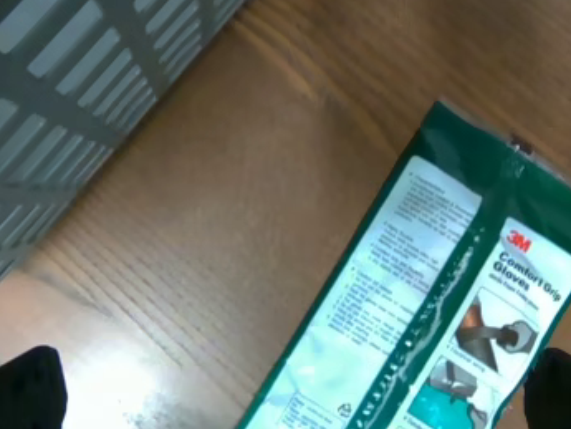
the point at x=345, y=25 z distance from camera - 34.6 cm.
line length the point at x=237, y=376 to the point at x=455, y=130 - 20.7 cm.
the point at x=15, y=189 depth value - 20.7 cm.
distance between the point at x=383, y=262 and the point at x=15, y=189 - 20.8 cm.
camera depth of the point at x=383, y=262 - 32.9 cm.
